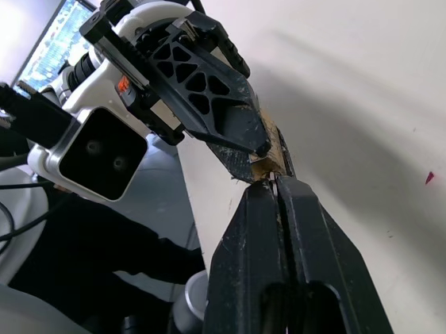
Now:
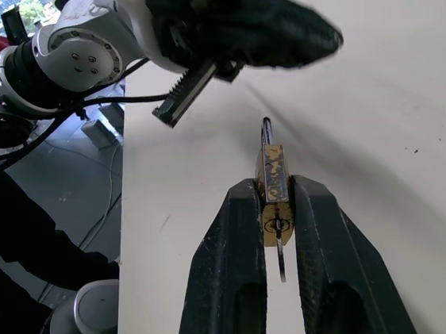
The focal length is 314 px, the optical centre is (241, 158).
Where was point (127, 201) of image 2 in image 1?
[193, 198]
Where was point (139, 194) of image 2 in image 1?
[201, 189]
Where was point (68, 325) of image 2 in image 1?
[187, 313]
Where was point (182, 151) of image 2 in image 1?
hidden
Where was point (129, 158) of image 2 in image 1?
[186, 159]
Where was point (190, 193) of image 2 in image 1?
hidden
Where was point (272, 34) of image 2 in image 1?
moved
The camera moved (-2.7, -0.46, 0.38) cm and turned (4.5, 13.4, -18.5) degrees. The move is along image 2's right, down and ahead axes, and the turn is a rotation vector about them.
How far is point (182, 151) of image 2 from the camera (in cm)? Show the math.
In image 1: hidden, so can't triangulate
Estimated depth ≈ 30.5 cm
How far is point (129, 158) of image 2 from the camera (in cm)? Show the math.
In image 1: (186, 159)
Lens distortion: small
Without the rotation = (186, 159) rotated by (-4.5, -13.4, 18.5) degrees = (105, 153)
Shift in x = 105 - 129 = -24 px
Pixels from centre = 105 - 241 = -136 px
Depth = (focal length * move right - pixels from centre * move ahead) / shift = (314 * (-2.7) - (-136) * 0.38) / (-24) = (-847.8 - (-51.68)) / (-24) = -796.12 / (-24) = 33.2 cm
